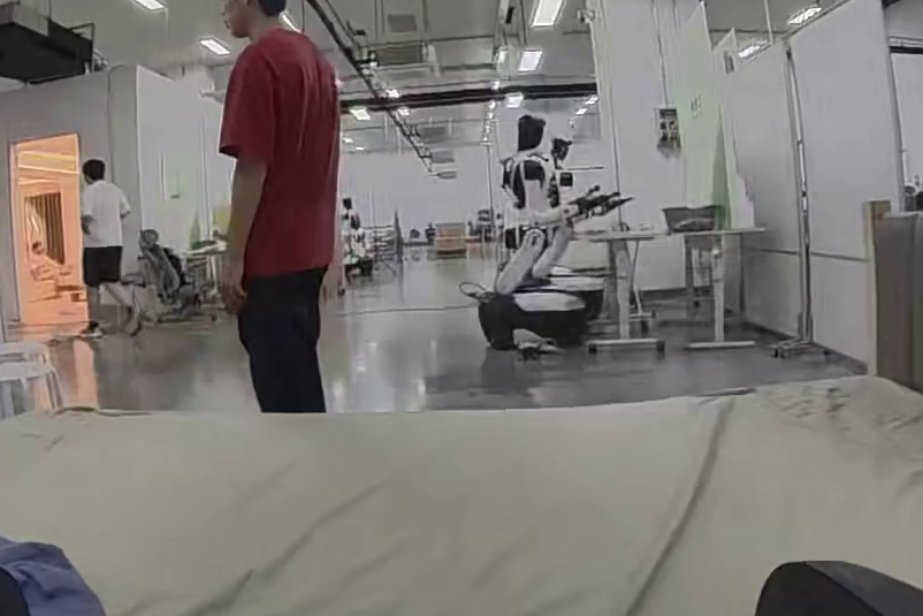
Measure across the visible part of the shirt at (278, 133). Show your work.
Real span ≈ 66.8 cm
Endpoints: (276, 26), (282, 273)
Span in pixels = √((282 − 276)² + (273 − 26)²) = 247 px
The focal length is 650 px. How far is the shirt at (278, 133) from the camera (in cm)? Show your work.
Depth = focal length × real span ÷ span in pixels = 650 × 66.8 ÷ 247 = 175.8 cm
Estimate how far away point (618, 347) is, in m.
3.976
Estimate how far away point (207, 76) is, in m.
8.802
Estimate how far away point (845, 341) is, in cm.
282.8
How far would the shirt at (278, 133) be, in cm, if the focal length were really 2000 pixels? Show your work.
Depth = focal length × real span ÷ span in pixels = 2000 × 66.8 ÷ 247 = 540.9 cm
